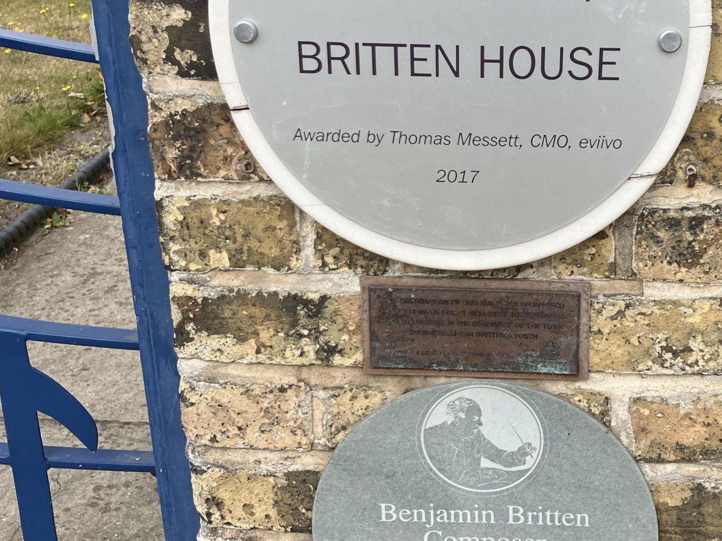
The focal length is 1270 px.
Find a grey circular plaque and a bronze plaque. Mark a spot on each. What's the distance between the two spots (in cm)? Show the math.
Grey circular plaque: at (481, 473), depth ≈ 101.0 cm
Bronze plaque: at (476, 328), depth ≈ 97.4 cm
Gap across the image ≈ 12.0 cm
Depth gap = 101.0 - 97.4 = 3.6 cm
Distance = √(gap across the image² + depth gap²) = √(12.0² + 3.6²) = 12.5 cm
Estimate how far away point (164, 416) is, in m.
1.117
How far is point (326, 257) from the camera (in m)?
0.969
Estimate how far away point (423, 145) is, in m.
0.913
